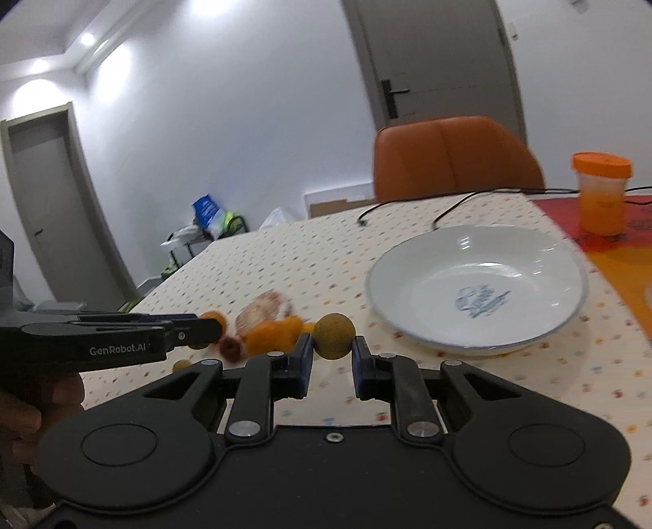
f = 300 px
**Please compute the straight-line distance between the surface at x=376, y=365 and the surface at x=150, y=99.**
2.50 m.

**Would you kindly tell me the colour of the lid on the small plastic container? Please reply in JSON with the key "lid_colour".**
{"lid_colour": "orange"}

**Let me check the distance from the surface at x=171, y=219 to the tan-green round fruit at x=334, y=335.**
2.46 m.

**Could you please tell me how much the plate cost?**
I'm afraid the photo can't show what the plate cost, so I can't tell.

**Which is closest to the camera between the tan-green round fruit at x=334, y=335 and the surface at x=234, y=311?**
The tan-green round fruit at x=334, y=335.

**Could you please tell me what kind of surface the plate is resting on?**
A table with a patterned, cream-coloured cover

